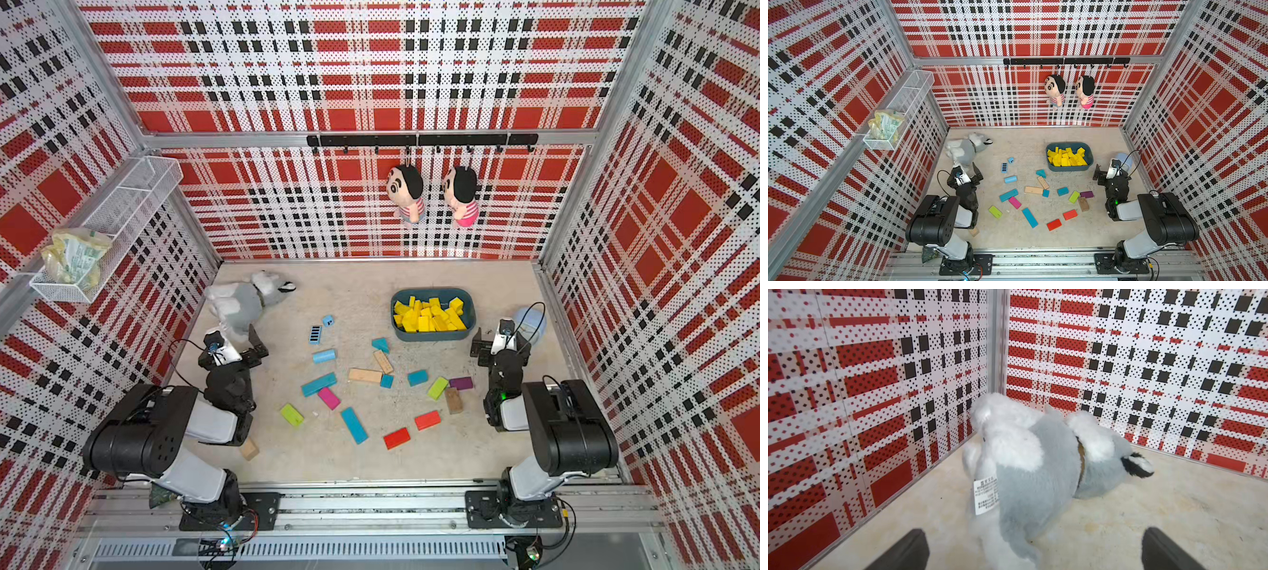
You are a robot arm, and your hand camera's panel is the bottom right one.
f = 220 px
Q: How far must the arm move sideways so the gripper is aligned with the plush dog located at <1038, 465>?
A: 0.6 cm to the right
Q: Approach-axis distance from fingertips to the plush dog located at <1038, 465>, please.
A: 11.3 cm
